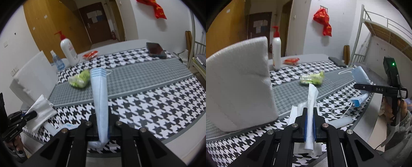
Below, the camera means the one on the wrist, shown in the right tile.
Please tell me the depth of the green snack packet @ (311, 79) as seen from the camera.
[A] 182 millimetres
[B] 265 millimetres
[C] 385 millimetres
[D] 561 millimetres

[B] 265 millimetres

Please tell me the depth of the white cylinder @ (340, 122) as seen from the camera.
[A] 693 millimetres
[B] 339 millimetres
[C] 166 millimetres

[C] 166 millimetres

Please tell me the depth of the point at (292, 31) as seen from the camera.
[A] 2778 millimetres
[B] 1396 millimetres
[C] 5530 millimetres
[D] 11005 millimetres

[B] 1396 millimetres

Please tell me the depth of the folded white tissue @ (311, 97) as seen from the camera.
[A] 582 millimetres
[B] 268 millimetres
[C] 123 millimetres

[C] 123 millimetres

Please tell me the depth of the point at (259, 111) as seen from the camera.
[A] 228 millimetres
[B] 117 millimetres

[B] 117 millimetres

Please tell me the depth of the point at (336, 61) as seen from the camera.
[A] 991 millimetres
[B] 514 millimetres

[B] 514 millimetres

